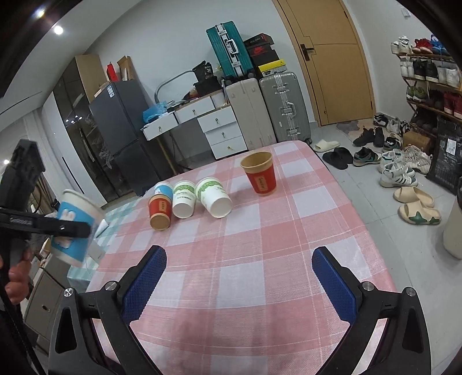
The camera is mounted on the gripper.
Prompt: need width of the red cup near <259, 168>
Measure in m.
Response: 0.058 m.

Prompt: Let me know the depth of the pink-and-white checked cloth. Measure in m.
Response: 0.224 m.

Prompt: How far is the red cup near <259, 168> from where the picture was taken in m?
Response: 0.355 m.

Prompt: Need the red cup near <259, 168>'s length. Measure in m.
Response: 0.099 m.

